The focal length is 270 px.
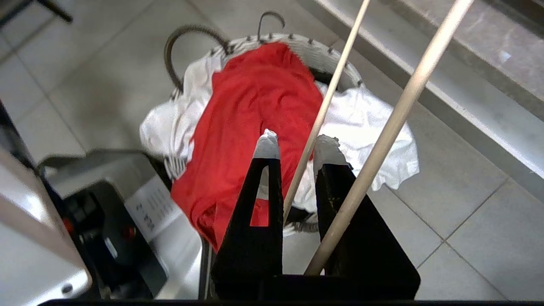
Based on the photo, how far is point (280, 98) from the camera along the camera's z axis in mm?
449

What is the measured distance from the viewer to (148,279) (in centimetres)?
57.8

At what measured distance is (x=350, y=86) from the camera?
493 mm

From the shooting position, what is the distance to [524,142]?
0.63m

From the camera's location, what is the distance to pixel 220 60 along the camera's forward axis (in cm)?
55.4

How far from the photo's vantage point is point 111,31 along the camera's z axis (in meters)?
1.04

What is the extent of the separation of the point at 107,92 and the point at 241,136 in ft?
2.61

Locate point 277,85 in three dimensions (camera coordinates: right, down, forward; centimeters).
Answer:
(0.4, -11.0, 44.4)

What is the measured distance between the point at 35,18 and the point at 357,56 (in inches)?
50.50

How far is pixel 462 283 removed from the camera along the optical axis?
708 millimetres

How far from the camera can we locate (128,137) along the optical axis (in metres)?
0.93

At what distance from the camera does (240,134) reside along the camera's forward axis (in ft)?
1.42

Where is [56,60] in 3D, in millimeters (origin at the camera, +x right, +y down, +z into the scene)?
(-840, -360, 1056)

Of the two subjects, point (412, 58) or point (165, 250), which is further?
point (412, 58)

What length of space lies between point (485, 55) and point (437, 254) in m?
0.50

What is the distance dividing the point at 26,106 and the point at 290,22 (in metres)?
1.03

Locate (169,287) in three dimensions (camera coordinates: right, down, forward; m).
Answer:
(-0.212, 0.267, 0.553)

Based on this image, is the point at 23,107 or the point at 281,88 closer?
the point at 281,88

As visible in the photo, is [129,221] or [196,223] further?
[129,221]

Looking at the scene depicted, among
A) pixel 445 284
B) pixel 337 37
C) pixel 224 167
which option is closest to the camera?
pixel 224 167

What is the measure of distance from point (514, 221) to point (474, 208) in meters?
0.10

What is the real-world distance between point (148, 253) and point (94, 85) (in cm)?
73.2

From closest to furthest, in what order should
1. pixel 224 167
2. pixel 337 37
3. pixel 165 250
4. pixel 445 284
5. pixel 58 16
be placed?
pixel 224 167 → pixel 165 250 → pixel 445 284 → pixel 337 37 → pixel 58 16
